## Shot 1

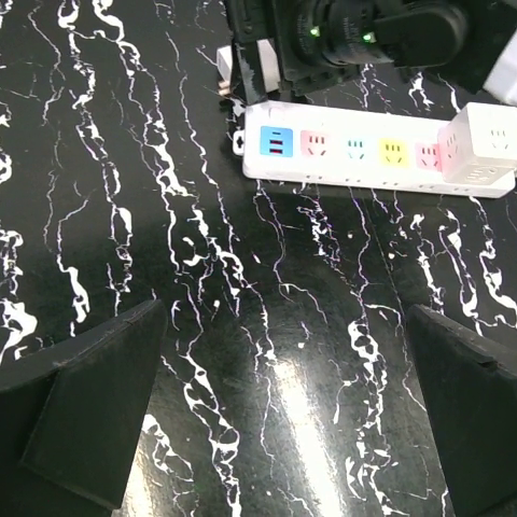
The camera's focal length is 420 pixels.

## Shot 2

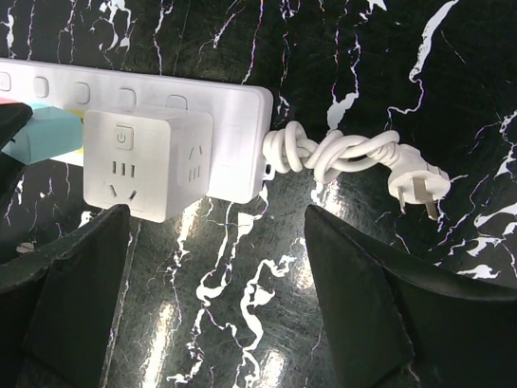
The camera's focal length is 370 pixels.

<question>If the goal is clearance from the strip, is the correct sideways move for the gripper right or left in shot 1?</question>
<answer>left</answer>
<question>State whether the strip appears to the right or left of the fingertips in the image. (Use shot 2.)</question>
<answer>left</answer>
